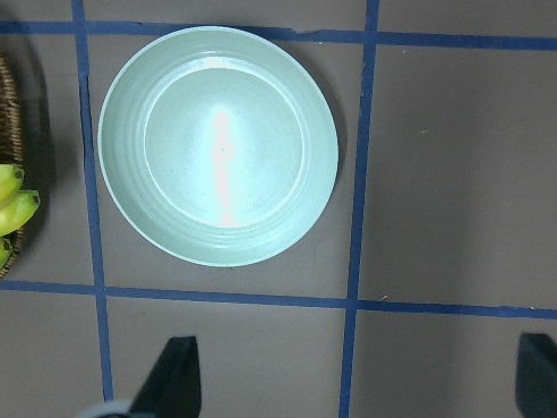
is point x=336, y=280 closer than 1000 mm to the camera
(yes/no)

yes

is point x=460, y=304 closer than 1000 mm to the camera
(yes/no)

yes

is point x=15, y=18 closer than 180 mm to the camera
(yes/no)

no

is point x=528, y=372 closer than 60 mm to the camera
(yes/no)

no

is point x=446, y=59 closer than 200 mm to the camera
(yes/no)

no

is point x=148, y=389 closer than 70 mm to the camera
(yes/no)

no

